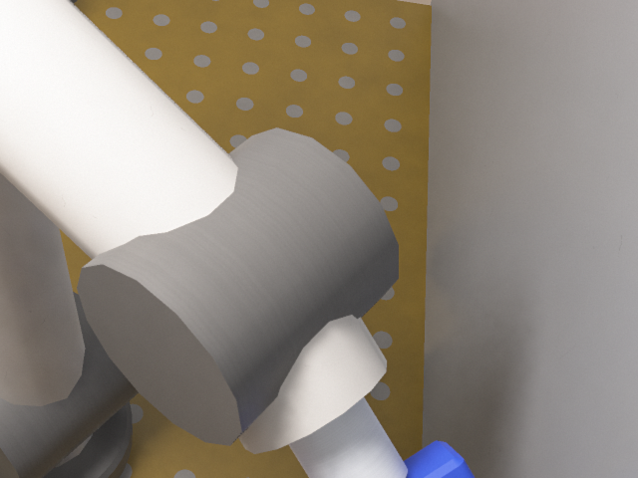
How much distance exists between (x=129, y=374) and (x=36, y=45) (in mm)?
165

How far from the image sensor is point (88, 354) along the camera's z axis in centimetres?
75.3

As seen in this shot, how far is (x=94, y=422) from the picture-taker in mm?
768

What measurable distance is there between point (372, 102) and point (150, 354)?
2.217ft

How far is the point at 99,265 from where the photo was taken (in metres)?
0.462

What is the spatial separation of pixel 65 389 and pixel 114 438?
0.355ft

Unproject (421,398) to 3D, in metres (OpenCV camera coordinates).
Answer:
(0.088, 0.139, 0.923)

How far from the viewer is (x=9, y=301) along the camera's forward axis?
63.4 cm

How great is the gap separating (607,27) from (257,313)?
9.62 inches

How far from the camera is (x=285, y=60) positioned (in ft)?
3.727

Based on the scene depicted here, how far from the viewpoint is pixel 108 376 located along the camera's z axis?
76.2 cm

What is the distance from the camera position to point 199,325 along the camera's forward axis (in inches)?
17.34

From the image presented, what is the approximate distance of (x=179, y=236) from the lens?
462 millimetres

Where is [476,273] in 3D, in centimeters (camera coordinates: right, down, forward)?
(11.5, 2.5, 78.2)

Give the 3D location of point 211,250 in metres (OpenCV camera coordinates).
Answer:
(-0.046, 0.005, 0.458)

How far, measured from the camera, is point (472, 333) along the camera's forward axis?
76.7 centimetres
